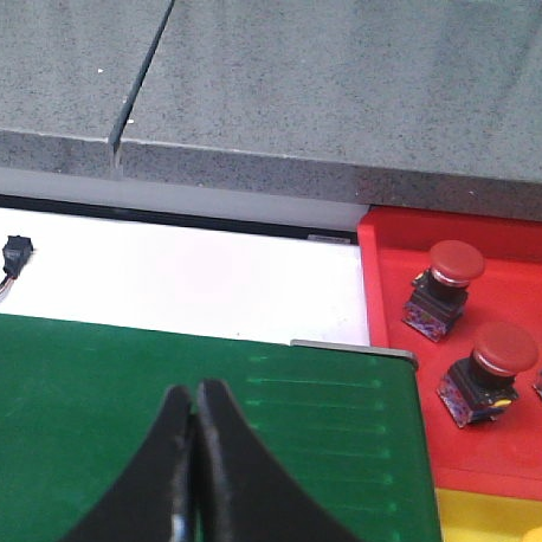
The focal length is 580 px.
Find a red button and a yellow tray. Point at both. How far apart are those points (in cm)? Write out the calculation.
Red button: at (505, 349), depth ≈ 35.3 cm
Yellow tray: at (479, 521), depth ≈ 34.7 cm
Offset across the image ≈ 10.3 cm
Depth offset = 35.3 − 34.7 = 0.6 cm
Distance = √(offset across the image² + depth offset²) = √(10.3² + 0.6²) = 10.3 cm
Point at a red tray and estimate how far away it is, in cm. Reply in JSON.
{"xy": [514, 456], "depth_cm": 38.5}
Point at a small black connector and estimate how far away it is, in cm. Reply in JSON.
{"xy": [19, 247], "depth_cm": 49.3}
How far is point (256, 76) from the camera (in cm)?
53.9
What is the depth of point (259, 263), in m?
0.506
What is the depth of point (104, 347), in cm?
35.6
